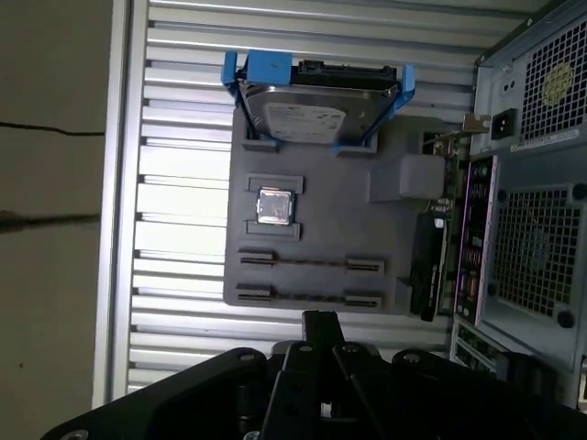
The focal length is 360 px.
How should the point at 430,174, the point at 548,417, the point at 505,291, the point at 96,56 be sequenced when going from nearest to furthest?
1. the point at 548,417
2. the point at 430,174
3. the point at 505,291
4. the point at 96,56

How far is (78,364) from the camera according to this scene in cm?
120.3

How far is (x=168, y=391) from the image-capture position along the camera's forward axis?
0.09m

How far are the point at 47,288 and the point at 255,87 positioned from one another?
50.61 inches

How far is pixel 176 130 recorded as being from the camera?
37.3 cm

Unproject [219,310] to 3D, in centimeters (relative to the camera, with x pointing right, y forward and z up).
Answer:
(-7.9, 38.3, -9.1)

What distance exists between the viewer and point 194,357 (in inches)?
15.11

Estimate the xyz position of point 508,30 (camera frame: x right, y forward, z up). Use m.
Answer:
(0.222, 0.371, 0.201)

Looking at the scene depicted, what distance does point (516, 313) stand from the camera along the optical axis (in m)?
0.28

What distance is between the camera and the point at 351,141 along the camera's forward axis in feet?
1.10

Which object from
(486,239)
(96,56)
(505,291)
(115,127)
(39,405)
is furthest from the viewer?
(39,405)

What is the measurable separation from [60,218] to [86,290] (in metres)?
0.71

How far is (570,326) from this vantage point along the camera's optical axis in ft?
0.73

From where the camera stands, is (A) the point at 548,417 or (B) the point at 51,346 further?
(B) the point at 51,346

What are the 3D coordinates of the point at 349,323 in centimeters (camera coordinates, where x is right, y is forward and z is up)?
(5.9, 38.5, -10.5)

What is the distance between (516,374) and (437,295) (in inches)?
3.14

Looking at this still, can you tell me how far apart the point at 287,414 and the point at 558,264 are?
0.791 ft

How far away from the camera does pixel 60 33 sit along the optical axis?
114.2 cm

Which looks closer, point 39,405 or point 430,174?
point 430,174

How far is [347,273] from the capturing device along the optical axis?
0.37 m

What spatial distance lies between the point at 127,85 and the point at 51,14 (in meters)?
1.10

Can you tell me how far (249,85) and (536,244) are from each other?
0.23 metres

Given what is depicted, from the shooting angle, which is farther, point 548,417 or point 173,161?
point 173,161
